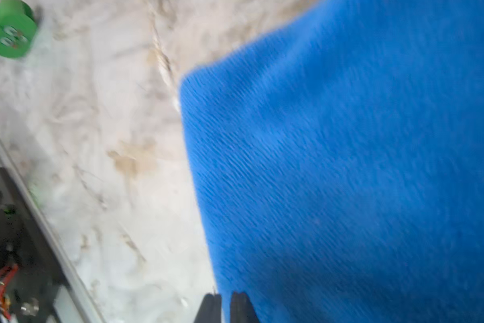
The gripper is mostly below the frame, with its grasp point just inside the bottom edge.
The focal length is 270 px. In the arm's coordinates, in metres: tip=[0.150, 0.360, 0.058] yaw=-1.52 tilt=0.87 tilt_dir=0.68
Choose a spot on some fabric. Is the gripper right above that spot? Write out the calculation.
Fabric: at (401, 137)
Going straight down, the gripper lands at: (261, 289)
Error right in the picture ≈ 0.056 m
Error up in the picture ≈ 0.054 m
Picture right, in the arm's axes = (cos(yaw), sin(yaw)) = (cos(-1.52), sin(-1.52)) = (0.051, -0.999)
Picture up, in the arm's axes = (-sin(yaw), cos(yaw)) = (0.999, 0.051)
Move = error right × picture right + error up × picture up = 0.056 × (0.051, -0.999) + 0.054 × (0.999, 0.051) = (0.057, -0.053) m
New position = tip + move = (0.150, 0.360) + (0.057, -0.053) = (0.207, 0.307) m
Distance to move = √(0.057² + (-0.053)²) = 0.078 m
Lined up (within 0.02 m)? 0.078 ≥ 0.02, so no
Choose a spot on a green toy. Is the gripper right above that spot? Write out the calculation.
Green toy: at (11, 27)
Going straight down, the gripper lands at: (261, 289)
Error right in the picture ≈ -0.321 m
Error up in the picture ≈ 0.231 m
Picture right, in the arm's axes = (cos(yaw), sin(yaw)) = (cos(-1.52), sin(-1.52)) = (0.051, -0.999)
Picture up, in the arm's axes = (-sin(yaw), cos(yaw)) = (0.999, 0.051)
Move = error right × picture right + error up × picture up = -0.321 × (0.051, -0.999) + 0.231 × (0.999, 0.051) = (0.214, 0.332) m
New position = tip + move = (0.150, 0.360) + (0.214, 0.332) = (0.364, 0.692) m
Distance to move = √(0.214² + 0.332²) = 0.395 m
Lined up (within 0.02 m)? 0.395 ≥ 0.02, so no
